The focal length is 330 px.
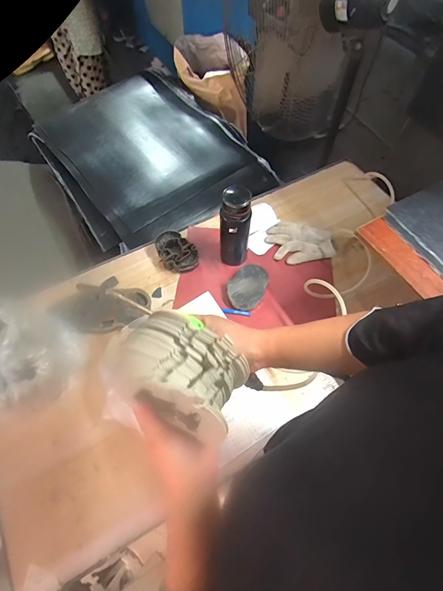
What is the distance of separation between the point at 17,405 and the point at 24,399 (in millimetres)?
17

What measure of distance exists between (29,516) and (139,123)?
1.404 meters

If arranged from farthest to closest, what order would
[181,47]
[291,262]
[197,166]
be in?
[181,47] > [197,166] > [291,262]

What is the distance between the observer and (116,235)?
116.7 cm

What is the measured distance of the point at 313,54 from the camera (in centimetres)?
137.8

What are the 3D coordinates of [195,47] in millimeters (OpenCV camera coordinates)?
(-136, -1306, 1742)

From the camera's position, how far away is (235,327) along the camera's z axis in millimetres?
398

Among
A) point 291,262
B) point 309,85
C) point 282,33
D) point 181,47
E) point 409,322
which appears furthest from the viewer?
point 181,47

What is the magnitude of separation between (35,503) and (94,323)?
373mm

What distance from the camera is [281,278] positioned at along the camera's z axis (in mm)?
867

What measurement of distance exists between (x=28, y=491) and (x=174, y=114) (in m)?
1.429

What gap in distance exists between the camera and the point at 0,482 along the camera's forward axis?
65.2cm

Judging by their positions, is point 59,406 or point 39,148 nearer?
point 59,406

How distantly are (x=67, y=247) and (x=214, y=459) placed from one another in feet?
4.057

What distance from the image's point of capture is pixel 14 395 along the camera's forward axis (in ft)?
1.989

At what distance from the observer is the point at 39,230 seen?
1.470m

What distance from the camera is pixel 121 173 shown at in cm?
124.9

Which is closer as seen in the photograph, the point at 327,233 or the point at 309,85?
the point at 327,233

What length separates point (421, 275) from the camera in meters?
0.579

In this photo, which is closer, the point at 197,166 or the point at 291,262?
the point at 291,262

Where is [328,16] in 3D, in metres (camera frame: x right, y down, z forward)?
(0.329, -0.857, 1.015)

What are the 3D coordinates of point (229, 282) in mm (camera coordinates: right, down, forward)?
(20, -33, 844)

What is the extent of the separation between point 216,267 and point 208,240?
0.107 meters
